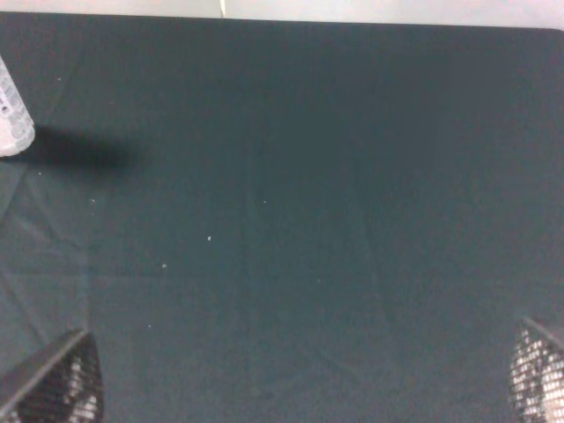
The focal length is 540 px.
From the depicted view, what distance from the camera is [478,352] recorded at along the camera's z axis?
0.391 m

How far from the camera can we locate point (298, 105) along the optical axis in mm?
558

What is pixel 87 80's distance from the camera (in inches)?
22.43

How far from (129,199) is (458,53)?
1.350 ft

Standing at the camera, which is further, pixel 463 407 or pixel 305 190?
pixel 305 190

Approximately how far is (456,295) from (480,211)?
9.4 cm

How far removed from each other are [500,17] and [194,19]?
14.70 inches

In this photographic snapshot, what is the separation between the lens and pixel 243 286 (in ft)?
1.369

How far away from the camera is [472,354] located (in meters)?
0.390

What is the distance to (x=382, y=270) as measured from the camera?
16.96 inches

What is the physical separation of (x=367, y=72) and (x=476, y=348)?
13.01 inches

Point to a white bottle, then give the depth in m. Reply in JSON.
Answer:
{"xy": [11, 115], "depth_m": 0.472}

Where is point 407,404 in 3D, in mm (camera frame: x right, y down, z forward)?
(84, 130, 365)

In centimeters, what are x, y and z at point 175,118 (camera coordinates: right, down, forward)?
(-10.8, -9.4, 53.7)

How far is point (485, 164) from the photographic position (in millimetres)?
512

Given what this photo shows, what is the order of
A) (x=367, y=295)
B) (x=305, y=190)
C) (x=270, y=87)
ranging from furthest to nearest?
(x=270, y=87) → (x=305, y=190) → (x=367, y=295)

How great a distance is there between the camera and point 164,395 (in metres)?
0.364

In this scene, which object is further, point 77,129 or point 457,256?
point 77,129
